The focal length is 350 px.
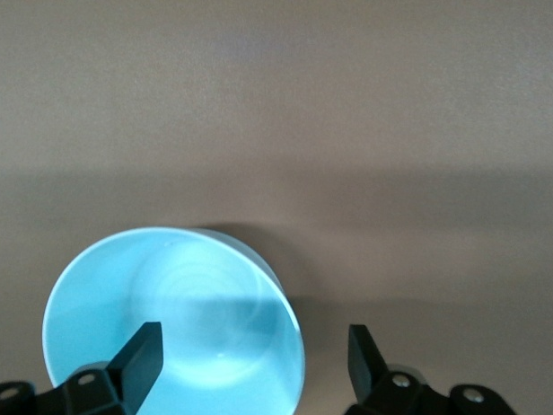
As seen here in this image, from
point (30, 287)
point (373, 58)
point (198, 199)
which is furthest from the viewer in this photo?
point (30, 287)

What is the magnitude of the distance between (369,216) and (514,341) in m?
0.104

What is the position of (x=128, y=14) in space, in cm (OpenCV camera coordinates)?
(-7.3, -9.5, 17.1)

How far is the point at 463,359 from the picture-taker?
0.609 ft

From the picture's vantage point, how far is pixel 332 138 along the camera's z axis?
172mm

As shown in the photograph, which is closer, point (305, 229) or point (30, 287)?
point (305, 229)

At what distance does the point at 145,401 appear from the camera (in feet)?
0.610

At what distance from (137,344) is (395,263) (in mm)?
126

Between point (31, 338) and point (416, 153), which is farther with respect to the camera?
point (31, 338)

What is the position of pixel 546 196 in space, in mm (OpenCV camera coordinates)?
(132, -5, 167)

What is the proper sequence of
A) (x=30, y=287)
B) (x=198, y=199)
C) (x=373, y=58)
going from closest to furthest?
1. (x=373, y=58)
2. (x=198, y=199)
3. (x=30, y=287)

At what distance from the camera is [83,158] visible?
18.6cm

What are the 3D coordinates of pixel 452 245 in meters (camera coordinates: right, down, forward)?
(0.090, 0.020, 0.175)

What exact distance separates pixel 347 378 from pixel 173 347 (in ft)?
0.329

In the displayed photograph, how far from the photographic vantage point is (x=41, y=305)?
206 millimetres

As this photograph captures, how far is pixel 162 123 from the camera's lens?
7.03 inches

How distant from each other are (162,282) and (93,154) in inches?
3.06

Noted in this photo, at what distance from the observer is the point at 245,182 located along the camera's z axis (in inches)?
7.07

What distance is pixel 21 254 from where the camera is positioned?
0.201 metres

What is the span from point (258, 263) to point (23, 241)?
14.7 centimetres

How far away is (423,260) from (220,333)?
0.382ft

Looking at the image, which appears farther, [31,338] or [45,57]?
[31,338]

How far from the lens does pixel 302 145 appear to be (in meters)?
0.174
